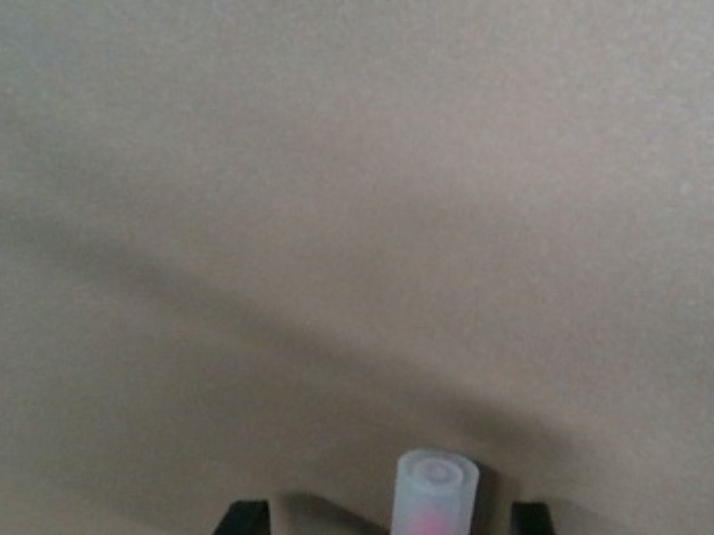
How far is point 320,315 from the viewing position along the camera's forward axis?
0.15 metres

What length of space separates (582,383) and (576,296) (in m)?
0.02

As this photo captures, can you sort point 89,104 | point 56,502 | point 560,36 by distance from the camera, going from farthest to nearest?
point 56,502, point 89,104, point 560,36

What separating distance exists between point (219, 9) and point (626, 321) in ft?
0.29

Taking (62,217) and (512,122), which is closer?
(512,122)

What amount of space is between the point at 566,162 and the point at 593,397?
0.04m

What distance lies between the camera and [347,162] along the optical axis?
14.3cm

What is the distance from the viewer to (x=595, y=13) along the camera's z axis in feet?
0.42

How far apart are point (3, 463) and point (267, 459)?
58 mm

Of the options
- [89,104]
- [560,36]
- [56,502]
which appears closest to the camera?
[560,36]

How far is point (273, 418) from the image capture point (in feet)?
0.53

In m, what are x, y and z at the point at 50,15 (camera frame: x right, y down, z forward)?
(-0.054, -0.044, 0.147)

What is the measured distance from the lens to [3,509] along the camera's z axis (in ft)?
0.59

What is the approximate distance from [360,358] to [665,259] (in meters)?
0.06

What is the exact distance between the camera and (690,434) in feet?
0.47

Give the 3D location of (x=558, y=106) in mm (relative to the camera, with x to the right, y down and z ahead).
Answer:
(34, -27, 133)

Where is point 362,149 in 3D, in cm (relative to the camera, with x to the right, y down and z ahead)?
(0.1, -2.1, 14.2)

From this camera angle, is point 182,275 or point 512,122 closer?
point 512,122

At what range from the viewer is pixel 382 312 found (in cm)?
15.0

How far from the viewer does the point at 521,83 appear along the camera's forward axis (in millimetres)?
133

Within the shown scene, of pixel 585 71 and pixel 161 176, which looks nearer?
pixel 585 71

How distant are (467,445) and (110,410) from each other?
0.07 meters

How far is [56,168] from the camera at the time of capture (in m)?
0.15
